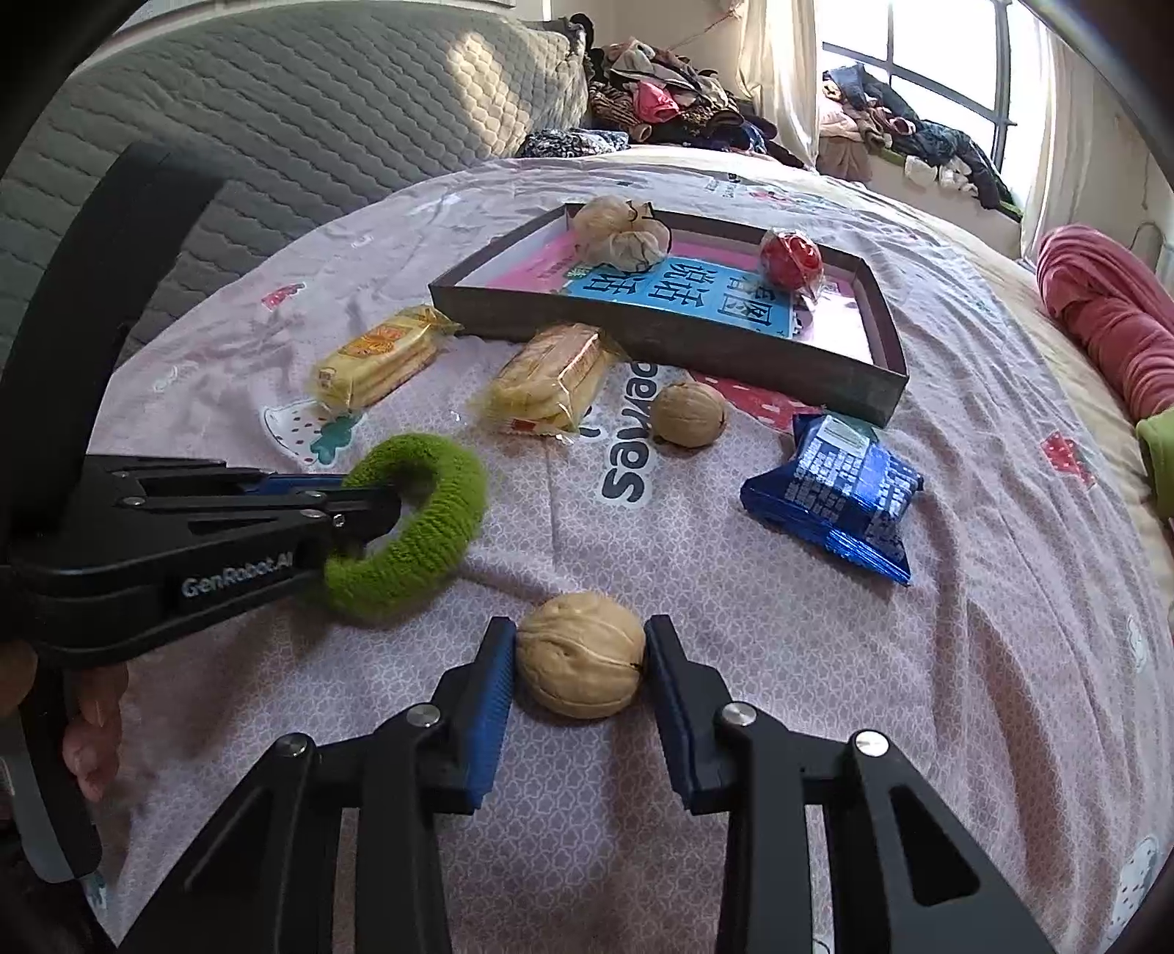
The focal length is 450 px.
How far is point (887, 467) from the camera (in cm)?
14.7
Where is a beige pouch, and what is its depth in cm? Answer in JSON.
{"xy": [622, 233], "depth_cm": 31.4}
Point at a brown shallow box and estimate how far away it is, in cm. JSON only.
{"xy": [660, 335], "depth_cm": 23.1}
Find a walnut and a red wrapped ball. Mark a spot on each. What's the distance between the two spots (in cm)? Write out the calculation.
Walnut: pixel (580, 652), depth ≈ 10.4 cm
Red wrapped ball: pixel (791, 257), depth ≈ 26.5 cm
Gap across the image ≈ 26.8 cm
Depth gap = 26.5 − 10.4 = 16.1 cm
Straight-line distance = √(gap across the image² + depth gap²) = √(26.8² + 16.1²) = 31.3 cm
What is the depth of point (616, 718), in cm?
11.2
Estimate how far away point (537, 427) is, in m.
0.185
